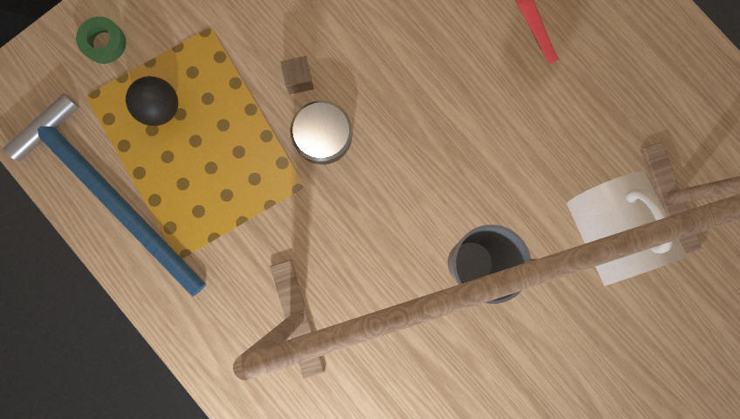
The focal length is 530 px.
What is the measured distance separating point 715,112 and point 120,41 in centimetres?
86.2

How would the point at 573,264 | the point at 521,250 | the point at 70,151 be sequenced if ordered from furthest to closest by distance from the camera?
the point at 70,151 > the point at 521,250 > the point at 573,264

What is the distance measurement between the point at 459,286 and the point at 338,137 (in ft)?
1.22

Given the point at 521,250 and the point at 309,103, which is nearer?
the point at 521,250

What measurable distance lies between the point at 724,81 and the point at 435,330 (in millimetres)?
560

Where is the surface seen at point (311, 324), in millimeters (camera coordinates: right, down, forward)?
(-80, 159, 729)

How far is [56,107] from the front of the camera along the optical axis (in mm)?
724

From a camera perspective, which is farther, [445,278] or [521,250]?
[445,278]

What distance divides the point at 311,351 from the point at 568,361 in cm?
47.9

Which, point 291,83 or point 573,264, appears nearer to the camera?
point 573,264

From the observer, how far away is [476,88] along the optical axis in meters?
0.77

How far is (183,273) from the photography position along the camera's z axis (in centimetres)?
70.7

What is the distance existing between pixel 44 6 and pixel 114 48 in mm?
514

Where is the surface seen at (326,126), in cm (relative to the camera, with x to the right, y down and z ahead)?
(-5.9, -11.4, 72.0)

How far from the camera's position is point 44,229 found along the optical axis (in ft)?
5.16

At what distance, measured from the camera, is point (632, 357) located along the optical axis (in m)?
0.73

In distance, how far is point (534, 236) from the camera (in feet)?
2.45

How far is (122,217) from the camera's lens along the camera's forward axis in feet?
2.34

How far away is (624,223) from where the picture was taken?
19.89 inches

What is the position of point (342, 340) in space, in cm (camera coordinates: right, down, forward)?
(-2.0, 9.7, 39.0)

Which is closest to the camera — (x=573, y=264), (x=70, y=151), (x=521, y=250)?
(x=573, y=264)

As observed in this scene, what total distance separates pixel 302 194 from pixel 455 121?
24.4 cm

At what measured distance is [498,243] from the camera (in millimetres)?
561
